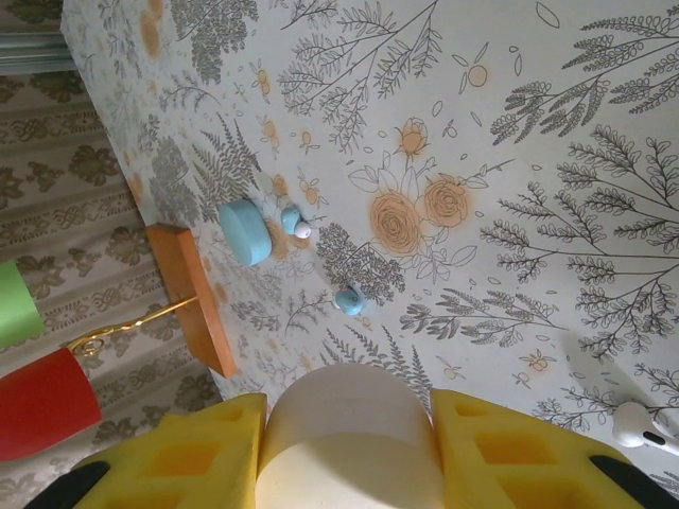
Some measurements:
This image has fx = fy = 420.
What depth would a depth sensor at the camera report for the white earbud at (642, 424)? About 0.177 metres.
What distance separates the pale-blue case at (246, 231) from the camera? Looks like 0.353 metres.
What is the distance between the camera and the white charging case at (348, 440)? I'd say 0.076 metres.
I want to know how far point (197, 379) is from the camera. It's about 0.743 metres away.
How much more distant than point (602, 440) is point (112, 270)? Something like 0.474 metres.
